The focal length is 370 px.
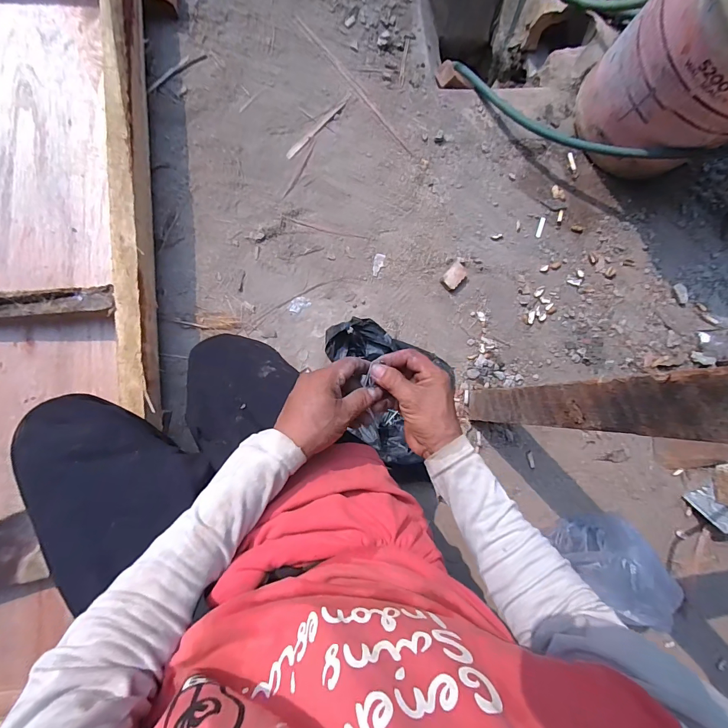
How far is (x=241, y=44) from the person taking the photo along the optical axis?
72.1cm

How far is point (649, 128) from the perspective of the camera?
64.7cm

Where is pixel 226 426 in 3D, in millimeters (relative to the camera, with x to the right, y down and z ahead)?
(-177, 81, 478)

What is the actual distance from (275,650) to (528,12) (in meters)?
1.204

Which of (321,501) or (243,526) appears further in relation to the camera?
(321,501)

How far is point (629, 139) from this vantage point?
0.683 m

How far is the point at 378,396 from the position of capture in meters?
0.448

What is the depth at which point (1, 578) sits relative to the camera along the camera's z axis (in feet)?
1.814

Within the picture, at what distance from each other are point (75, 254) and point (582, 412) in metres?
0.789

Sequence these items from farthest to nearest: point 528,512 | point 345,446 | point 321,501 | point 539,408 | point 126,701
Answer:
point 528,512, point 539,408, point 345,446, point 321,501, point 126,701

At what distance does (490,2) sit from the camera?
0.879m

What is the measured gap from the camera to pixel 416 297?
2.403 ft

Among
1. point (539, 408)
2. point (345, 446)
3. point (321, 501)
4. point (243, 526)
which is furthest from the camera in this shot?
point (539, 408)

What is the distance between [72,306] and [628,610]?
968mm

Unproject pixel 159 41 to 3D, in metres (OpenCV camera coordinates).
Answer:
(-0.379, -0.599, 0.691)

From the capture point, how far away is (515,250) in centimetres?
76.5

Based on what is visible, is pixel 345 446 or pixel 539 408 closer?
pixel 345 446

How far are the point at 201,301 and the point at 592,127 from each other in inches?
32.60

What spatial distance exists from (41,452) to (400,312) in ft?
1.876

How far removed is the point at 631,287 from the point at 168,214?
3.032ft

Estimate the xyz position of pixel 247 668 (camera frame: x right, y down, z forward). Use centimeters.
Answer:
(-8.5, 22.3, 27.3)

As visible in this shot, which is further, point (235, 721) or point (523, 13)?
point (523, 13)

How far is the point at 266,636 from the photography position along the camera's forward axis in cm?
27.7
